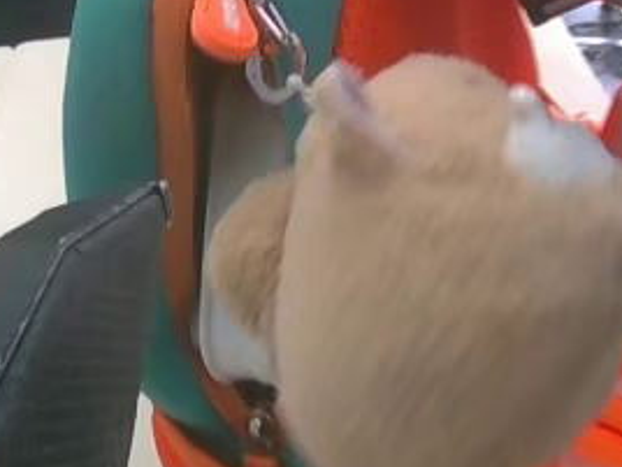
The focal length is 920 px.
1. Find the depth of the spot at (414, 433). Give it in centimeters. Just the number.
11.2
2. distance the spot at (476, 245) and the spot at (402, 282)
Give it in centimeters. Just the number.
1.0
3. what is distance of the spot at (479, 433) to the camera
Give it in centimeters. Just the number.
11.2
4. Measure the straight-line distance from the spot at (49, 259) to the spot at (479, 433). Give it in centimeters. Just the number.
5.8
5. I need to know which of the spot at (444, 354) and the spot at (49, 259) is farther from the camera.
spot at (444, 354)
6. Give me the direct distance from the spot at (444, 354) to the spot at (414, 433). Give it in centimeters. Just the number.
1.0
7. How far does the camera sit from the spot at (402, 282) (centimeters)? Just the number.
11.1
